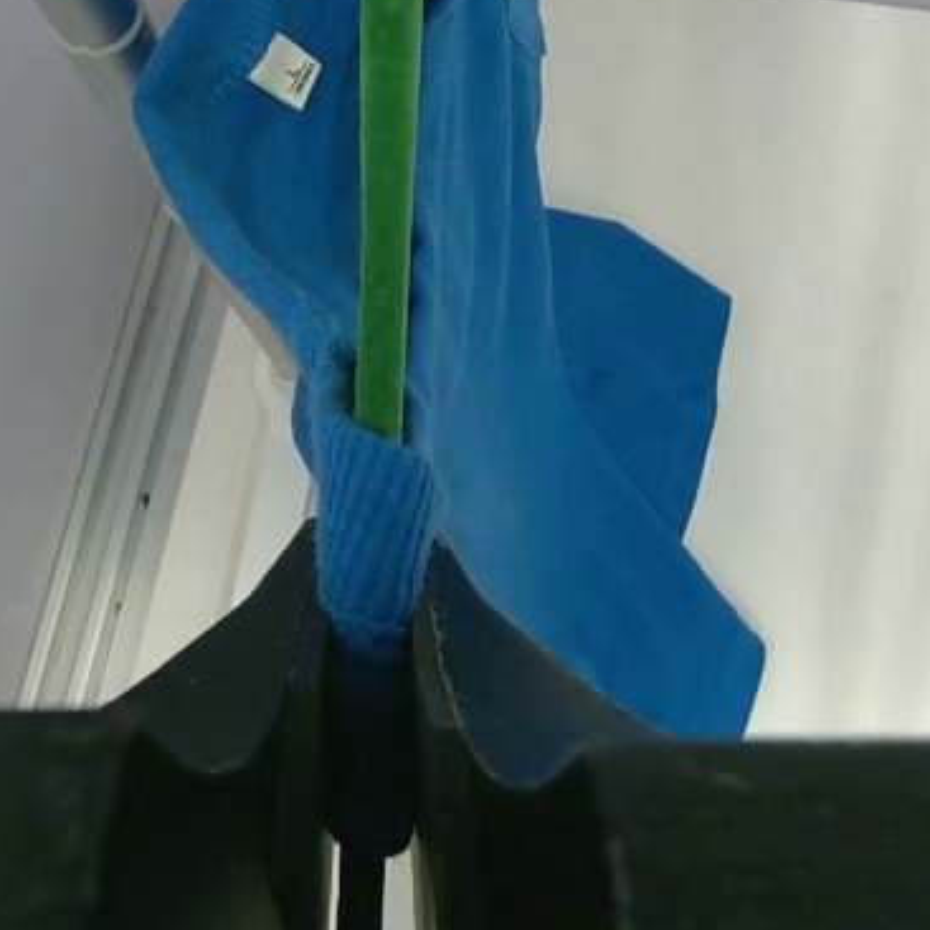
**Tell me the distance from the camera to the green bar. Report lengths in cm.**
Roughly 11.2 cm.

